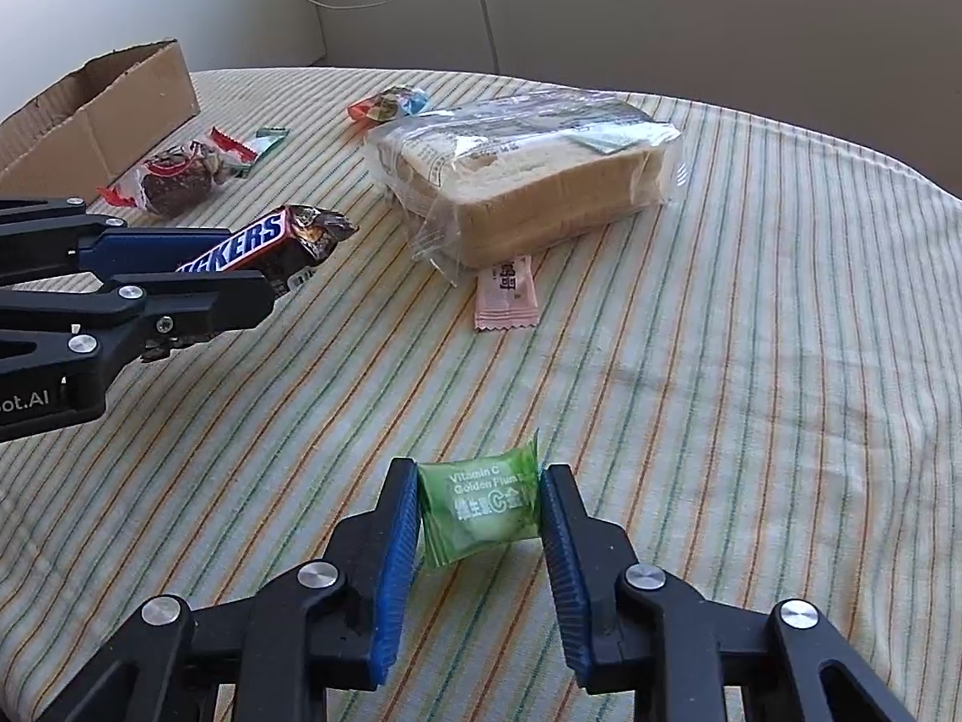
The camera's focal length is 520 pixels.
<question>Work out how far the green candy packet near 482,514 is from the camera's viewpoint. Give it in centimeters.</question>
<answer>11.7 centimeters or so.</answer>
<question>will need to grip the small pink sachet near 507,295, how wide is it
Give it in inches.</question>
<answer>roughly 0.9 inches</answer>
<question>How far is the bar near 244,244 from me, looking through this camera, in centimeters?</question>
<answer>Roughly 15.5 centimeters.</answer>
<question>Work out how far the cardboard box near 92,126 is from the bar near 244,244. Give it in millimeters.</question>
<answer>That's roughly 219 millimeters.</answer>
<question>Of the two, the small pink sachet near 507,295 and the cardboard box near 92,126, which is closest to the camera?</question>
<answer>Looks like the small pink sachet.</answer>
